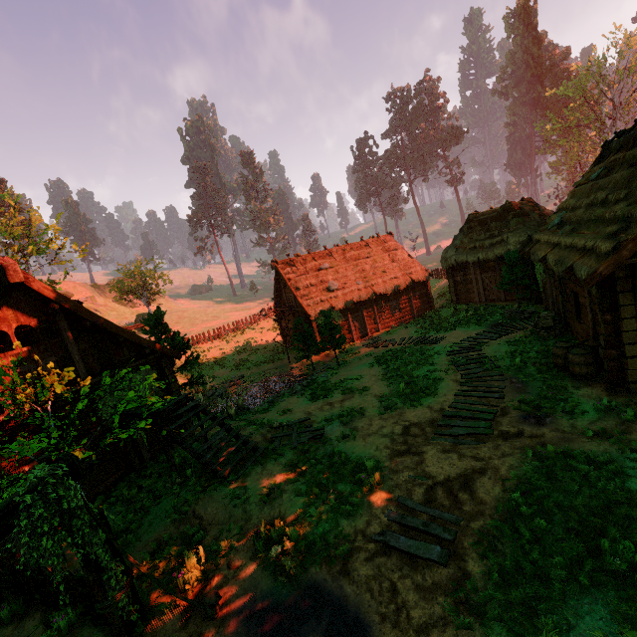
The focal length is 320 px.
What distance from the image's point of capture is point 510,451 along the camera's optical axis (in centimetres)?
768

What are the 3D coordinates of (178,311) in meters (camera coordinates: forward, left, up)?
(58.44, 25.66, 1.37)

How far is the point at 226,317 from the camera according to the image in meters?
52.6

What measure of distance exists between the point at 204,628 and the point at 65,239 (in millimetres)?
26829

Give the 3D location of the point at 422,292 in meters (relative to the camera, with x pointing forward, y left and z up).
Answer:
(28.72, -9.38, 2.38)

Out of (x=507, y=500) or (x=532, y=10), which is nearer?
(x=507, y=500)

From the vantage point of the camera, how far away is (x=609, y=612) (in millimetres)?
4324

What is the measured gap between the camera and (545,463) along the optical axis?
679 cm

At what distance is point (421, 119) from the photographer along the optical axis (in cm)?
6688

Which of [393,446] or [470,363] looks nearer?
[393,446]

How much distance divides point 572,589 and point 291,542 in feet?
14.7

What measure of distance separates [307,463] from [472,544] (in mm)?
4931

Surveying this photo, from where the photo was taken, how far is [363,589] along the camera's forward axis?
551cm

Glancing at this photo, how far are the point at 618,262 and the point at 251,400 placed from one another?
18.0m

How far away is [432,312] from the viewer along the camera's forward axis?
86.4ft

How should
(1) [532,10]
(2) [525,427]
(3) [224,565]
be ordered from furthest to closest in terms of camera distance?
1. (1) [532,10]
2. (2) [525,427]
3. (3) [224,565]

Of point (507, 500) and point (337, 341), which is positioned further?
point (337, 341)

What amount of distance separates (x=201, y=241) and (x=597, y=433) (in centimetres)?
7228

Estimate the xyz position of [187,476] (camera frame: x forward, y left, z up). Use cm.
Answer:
(1008, 414, -499)

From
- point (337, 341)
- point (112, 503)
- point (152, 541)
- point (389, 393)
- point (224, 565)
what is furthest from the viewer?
point (337, 341)

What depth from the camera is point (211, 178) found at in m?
73.3

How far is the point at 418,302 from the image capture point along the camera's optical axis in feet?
93.8

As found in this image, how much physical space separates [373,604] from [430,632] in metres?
0.94
